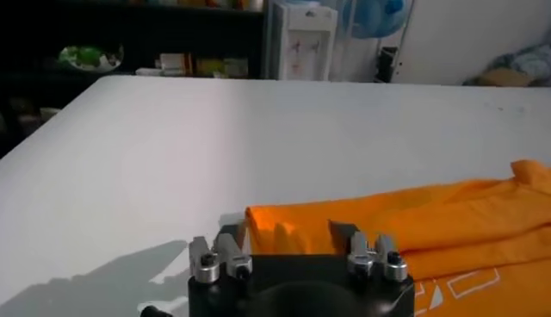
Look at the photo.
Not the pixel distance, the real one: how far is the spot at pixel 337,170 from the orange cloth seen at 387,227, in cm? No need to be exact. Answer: That's roughly 12 centimetres.
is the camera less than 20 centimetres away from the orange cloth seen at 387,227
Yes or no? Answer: No.
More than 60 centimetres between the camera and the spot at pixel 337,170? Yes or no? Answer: No.
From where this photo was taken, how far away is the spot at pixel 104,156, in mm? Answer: It's 360 millimetres away.
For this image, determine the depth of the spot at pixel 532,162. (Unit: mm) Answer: About 355 millimetres.
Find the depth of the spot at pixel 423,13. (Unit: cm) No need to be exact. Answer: The spot at pixel 423,13 sits about 184 centimetres away.
